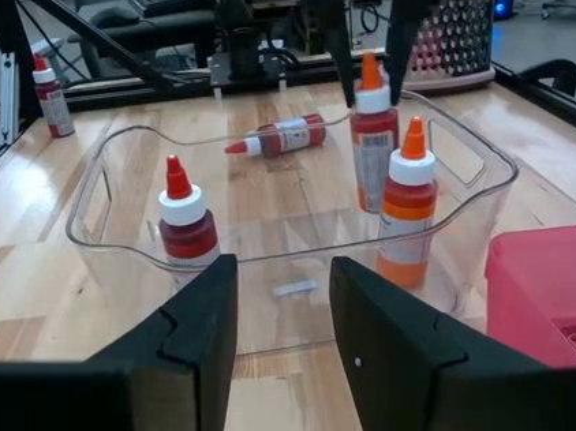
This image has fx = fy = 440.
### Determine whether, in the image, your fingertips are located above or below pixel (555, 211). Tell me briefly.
In the image, the fingertips are below pixel (555, 211).

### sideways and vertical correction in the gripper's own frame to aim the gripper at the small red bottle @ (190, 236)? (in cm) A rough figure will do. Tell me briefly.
You'd move 4 cm left and 6 cm down.

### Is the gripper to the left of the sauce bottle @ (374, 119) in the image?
Yes

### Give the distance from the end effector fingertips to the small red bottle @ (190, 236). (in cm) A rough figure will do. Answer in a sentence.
Measured from the fingertips, the small red bottle @ (190, 236) is 15 cm away.

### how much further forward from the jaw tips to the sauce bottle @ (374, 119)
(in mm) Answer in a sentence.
In the gripper's forward direction, the gap from the tips to the sauce bottle @ (374, 119) measures 217 mm.

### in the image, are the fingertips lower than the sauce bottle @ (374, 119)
Yes.

